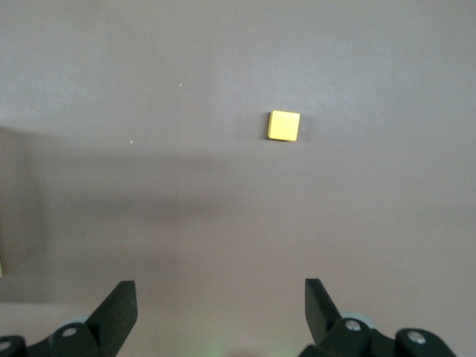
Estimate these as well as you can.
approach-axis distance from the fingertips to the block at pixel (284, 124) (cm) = 37
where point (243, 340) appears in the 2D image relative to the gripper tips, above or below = below
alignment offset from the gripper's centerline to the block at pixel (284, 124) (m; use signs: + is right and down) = (0.09, -0.12)
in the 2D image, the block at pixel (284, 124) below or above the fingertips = above
